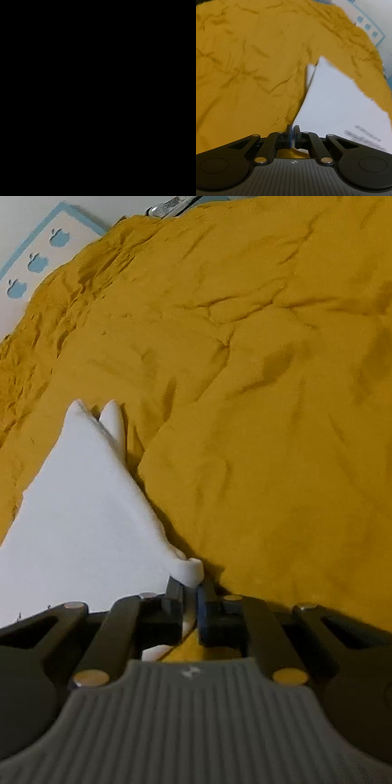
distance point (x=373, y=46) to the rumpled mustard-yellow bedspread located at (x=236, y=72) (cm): 159
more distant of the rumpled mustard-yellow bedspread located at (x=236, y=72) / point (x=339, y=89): point (x=339, y=89)
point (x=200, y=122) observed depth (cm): 13
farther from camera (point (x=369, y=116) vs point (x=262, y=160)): point (x=369, y=116)
